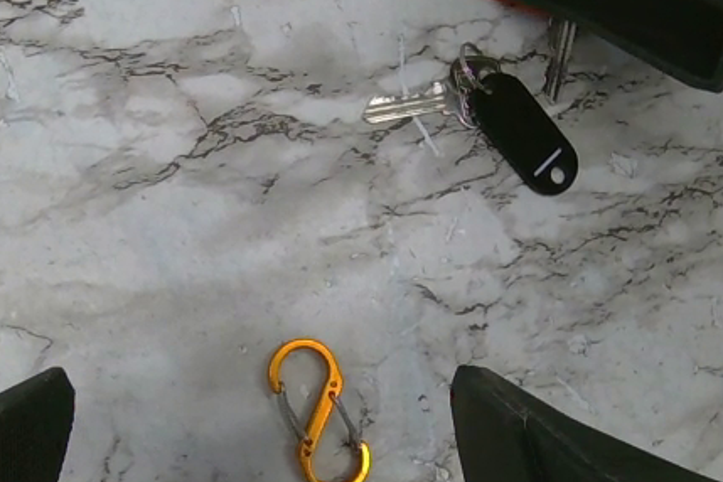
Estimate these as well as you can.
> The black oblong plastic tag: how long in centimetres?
4.8 cm
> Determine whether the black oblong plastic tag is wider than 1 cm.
yes
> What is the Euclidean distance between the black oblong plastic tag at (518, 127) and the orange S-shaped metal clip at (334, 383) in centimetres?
10.9 cm
